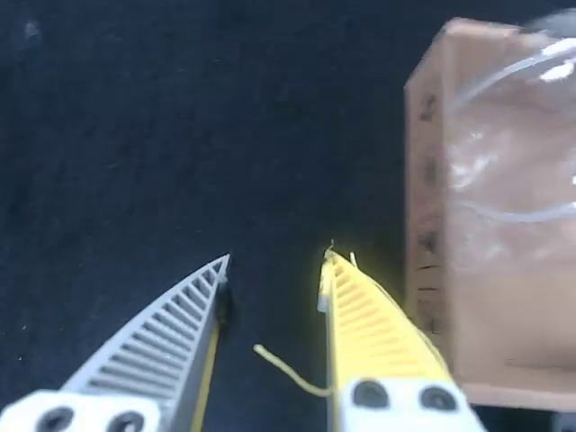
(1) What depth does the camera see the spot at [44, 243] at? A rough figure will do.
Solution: 8 inches
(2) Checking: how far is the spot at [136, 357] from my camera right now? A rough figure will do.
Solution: 3 inches
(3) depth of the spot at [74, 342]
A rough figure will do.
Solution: 8 inches
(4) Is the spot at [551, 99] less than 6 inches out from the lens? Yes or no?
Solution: no
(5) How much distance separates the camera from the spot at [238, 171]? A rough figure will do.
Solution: 9 inches
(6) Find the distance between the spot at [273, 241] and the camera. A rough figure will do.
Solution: 8 inches
